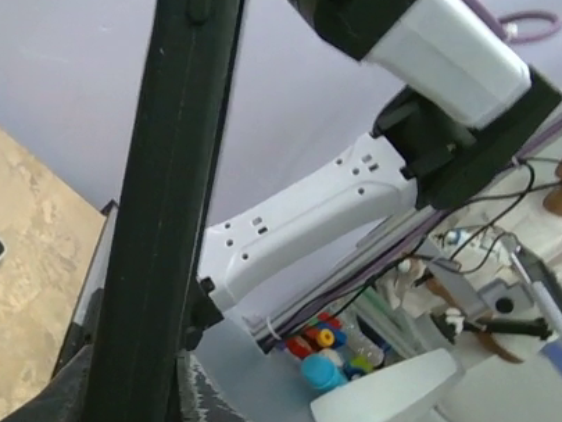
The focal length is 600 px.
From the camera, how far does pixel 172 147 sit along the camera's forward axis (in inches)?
4.05

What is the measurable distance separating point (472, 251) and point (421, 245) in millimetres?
91

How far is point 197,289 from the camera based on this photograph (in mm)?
496

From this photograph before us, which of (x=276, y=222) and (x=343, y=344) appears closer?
(x=276, y=222)

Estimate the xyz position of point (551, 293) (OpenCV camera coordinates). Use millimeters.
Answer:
(287, 91, 698)

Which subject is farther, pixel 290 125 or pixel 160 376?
pixel 290 125

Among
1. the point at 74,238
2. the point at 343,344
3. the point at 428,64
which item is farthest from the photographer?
the point at 343,344

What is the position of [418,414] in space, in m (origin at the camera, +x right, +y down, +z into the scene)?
(0.185, 0.280, 0.843)

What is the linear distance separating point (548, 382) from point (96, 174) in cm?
262.5

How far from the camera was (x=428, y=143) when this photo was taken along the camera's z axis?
51.6 centimetres

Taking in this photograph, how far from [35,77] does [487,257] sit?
66.3 cm

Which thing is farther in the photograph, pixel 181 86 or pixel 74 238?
pixel 74 238

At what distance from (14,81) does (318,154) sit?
40.1cm

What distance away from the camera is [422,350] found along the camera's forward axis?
148.5 cm

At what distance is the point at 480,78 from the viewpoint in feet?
1.468

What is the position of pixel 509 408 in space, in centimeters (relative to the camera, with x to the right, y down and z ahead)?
(101.6, 89.8, 284.0)

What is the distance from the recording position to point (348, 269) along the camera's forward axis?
85.6cm

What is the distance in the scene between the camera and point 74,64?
28.40 inches

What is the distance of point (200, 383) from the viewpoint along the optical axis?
11.3 centimetres

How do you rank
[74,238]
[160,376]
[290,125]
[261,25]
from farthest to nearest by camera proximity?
[290,125] > [261,25] > [74,238] > [160,376]

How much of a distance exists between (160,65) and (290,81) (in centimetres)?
67.2

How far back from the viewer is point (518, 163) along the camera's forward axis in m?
0.800

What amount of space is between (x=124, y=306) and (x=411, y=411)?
80.3cm
